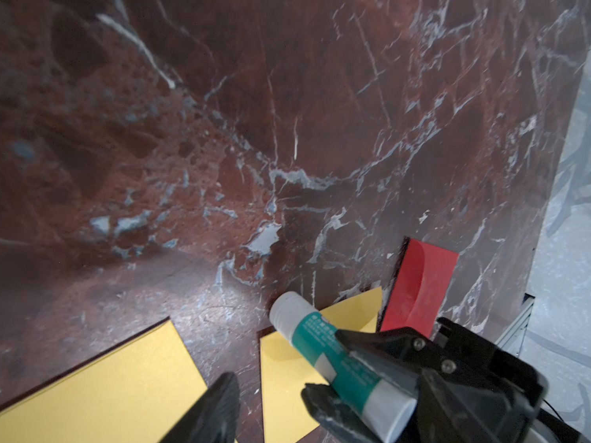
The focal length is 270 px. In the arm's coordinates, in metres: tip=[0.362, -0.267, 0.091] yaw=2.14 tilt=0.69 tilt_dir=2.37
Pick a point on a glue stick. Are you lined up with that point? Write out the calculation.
Glue stick: pixel (334, 356)
Where the gripper would land if lowered vertically: (244, 294)
Gap right in the picture ≈ 0.022 m
Gap up in the picture ≈ -0.016 m
Picture right, in the arm's axes = (cos(yaw), sin(yaw)) = (cos(2.14), sin(2.14)) = (-0.539, 0.842)
Picture up, in the arm's axes = (-sin(yaw), cos(yaw)) = (-0.842, -0.539)
Move = gap right * picture right + gap up * picture up = 0.022 * (-0.539, 0.842) + (-0.016) * (-0.842, -0.539) = (0.002, 0.027) m
Goal = tip + move = (0.362, -0.267) + (0.002, 0.027) = (0.364, -0.240) m
Length of the move = sqrt(0.002^2 + 0.027^2) = 0.027 m
Lined up (within 0.02 m)? 0.027 >= 0.02, so no
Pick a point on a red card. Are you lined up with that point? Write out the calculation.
Red card: pixel (418, 286)
Where the gripper would land if lowered vertically: (244, 294)
Gap right in the picture ≈ 0.166 m
Gap up in the picture ≈ -0.049 m (as if seen from straight overhead; perspective puts the point's pixel above the landing spot)
Picture right, in the arm's axes = (cos(yaw), sin(yaw)) = (cos(2.14), sin(2.14)) = (-0.539, 0.842)
Picture up, in the arm's axes = (-sin(yaw), cos(yaw)) = (-0.842, -0.539)
Move = gap right * picture right + gap up * picture up = 0.166 * (-0.539, 0.842) + (-0.049) * (-0.842, -0.539) = (-0.048, 0.166) m
Goal = tip + move = (0.362, -0.267) + (-0.048, 0.166) = (0.314, -0.101) m
Length of the move = sqrt((-0.048)^2 + 0.166^2) = 0.173 m
Lined up (within 0.02 m)? 0.173 >= 0.02, so no
